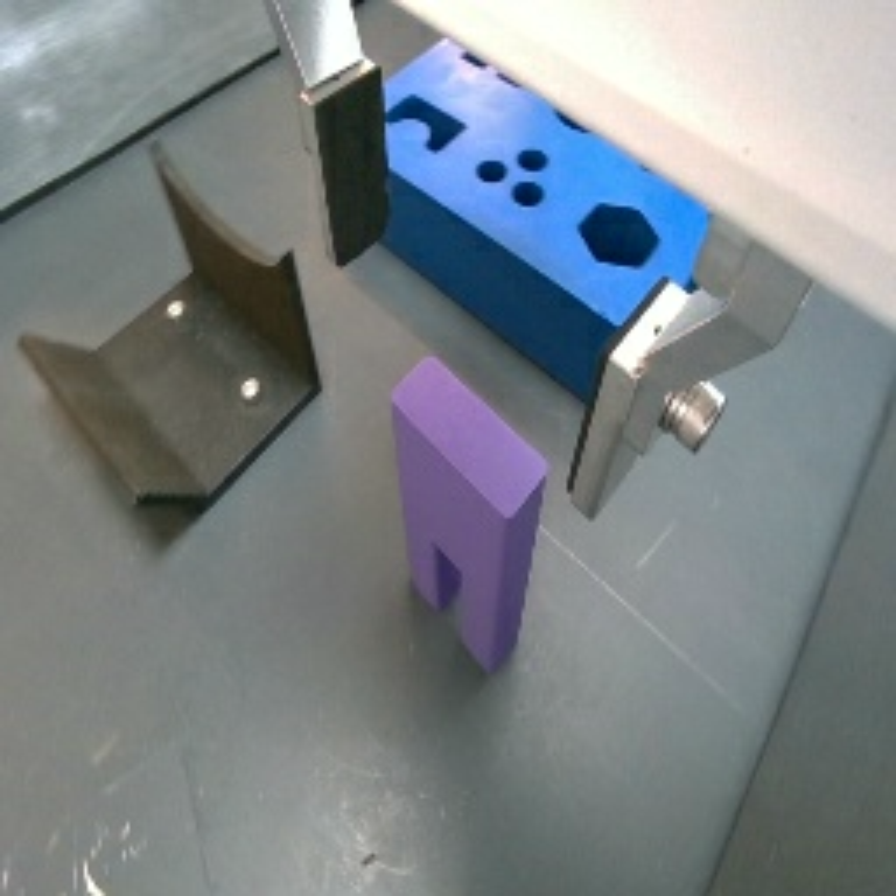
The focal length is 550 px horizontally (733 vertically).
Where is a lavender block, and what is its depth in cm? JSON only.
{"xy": [470, 491], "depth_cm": 16.7}
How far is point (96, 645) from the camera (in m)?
0.249
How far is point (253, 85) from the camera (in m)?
0.476
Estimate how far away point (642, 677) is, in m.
0.237
